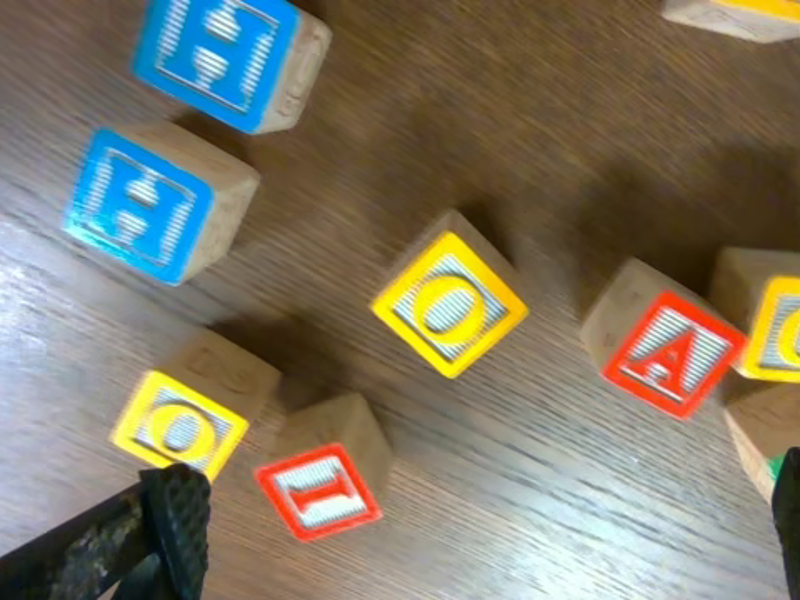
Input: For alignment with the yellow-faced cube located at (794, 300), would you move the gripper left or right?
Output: Right
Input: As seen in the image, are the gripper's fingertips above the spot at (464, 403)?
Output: No
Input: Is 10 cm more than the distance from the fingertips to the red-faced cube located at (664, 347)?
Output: Yes
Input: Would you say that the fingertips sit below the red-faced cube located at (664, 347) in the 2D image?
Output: Yes
